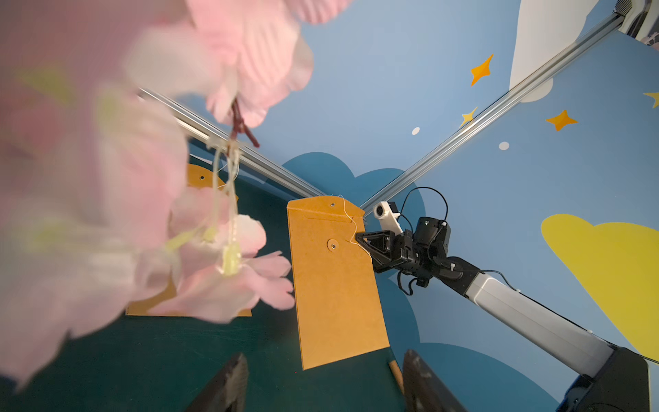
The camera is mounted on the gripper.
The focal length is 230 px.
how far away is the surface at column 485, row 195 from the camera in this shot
68.8 cm
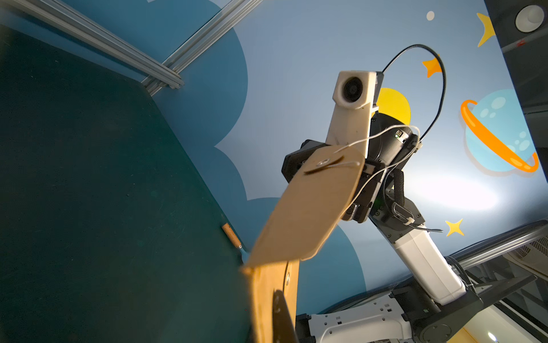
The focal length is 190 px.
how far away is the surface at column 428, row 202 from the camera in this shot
63.0 cm
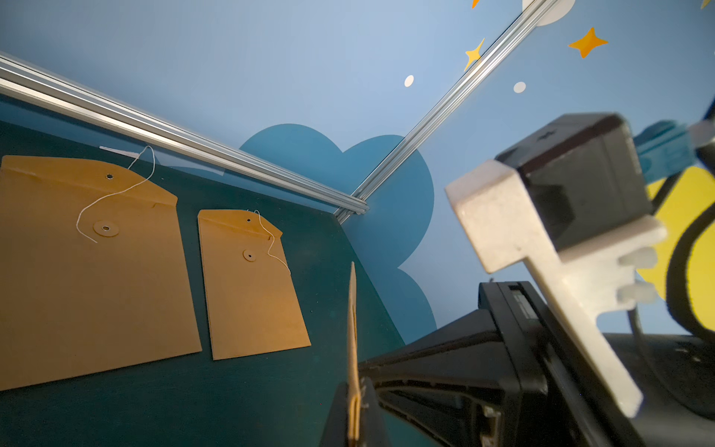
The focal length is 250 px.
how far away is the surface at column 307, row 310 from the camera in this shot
48.5 cm
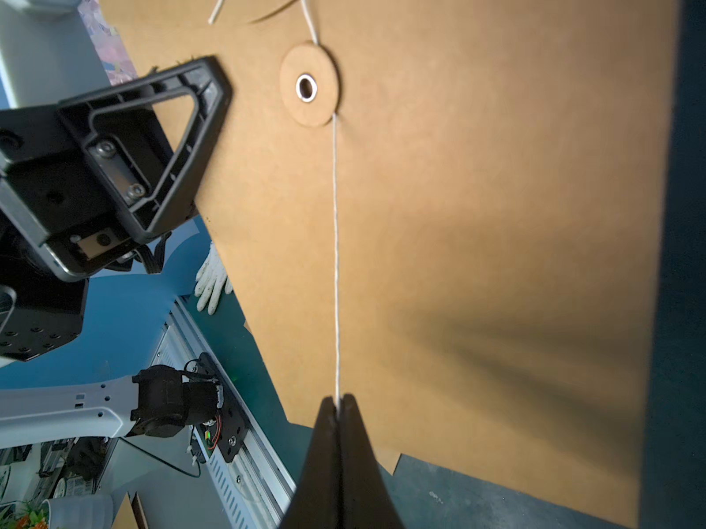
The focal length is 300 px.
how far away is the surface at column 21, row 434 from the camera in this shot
32.3 cm
